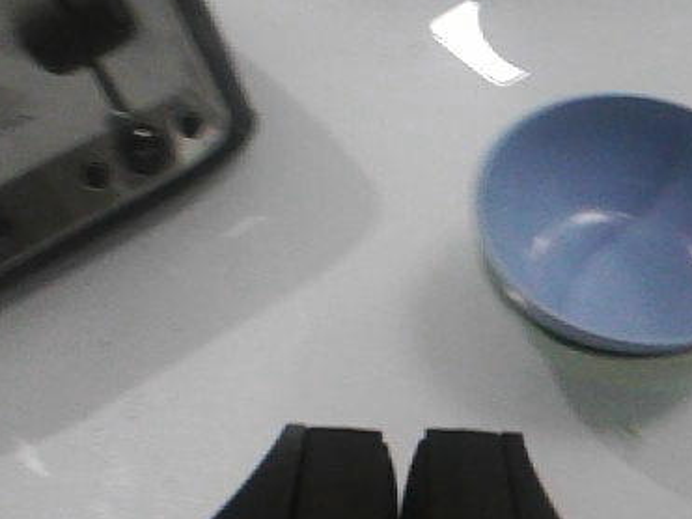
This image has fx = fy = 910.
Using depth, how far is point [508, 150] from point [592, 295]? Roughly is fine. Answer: 80 millimetres.
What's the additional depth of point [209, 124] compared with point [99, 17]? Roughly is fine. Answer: 69 millimetres.
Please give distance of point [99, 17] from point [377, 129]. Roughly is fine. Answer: 180 millimetres.
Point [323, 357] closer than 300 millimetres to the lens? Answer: No.
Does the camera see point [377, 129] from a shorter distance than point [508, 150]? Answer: No.
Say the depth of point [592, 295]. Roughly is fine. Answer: 422 millimetres.
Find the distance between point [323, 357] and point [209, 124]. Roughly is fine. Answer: 158 millimetres.
